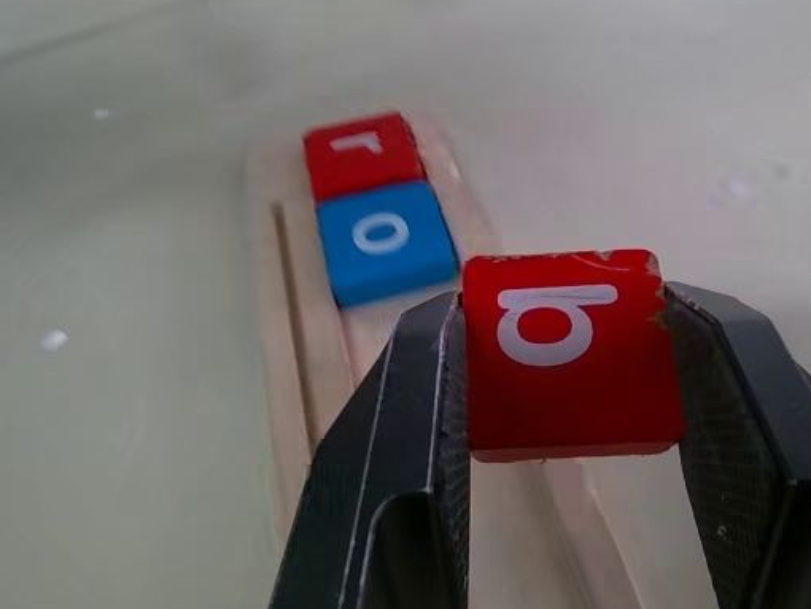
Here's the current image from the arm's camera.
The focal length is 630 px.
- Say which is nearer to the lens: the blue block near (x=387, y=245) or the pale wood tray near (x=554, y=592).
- the pale wood tray
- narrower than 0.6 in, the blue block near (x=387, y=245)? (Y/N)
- N
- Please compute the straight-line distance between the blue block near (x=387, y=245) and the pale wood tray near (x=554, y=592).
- 0.090 m
